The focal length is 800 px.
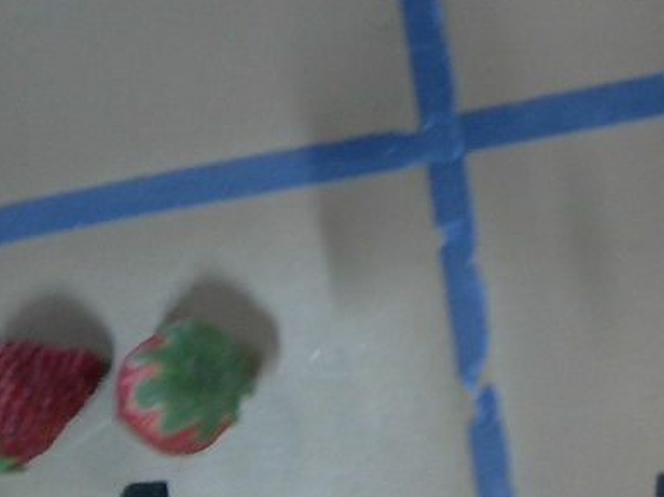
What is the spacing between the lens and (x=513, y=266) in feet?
0.651

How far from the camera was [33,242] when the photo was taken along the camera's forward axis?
216 mm

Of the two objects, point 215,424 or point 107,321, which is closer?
point 215,424

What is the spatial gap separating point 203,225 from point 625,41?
0.114m

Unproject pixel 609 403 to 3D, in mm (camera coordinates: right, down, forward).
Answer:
(70, 39, 202)

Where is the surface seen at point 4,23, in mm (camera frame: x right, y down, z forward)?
(-85, -59, 206)

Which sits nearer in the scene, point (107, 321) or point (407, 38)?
point (407, 38)

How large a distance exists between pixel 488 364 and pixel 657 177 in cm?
6.2

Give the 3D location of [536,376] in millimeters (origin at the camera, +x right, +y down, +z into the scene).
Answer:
(52, 32, 203)

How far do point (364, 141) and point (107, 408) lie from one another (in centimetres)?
10.3

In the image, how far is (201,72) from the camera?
200mm

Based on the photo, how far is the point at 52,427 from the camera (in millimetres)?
205

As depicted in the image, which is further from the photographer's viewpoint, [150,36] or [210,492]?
[210,492]

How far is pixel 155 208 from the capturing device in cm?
20.9

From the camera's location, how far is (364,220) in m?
0.202

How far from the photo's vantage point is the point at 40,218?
215 mm

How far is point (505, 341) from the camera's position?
203mm

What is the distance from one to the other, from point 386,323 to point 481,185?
0.043 meters

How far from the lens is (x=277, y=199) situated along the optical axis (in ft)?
0.669

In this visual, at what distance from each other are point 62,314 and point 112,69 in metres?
0.068

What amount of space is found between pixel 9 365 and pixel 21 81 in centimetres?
7.3
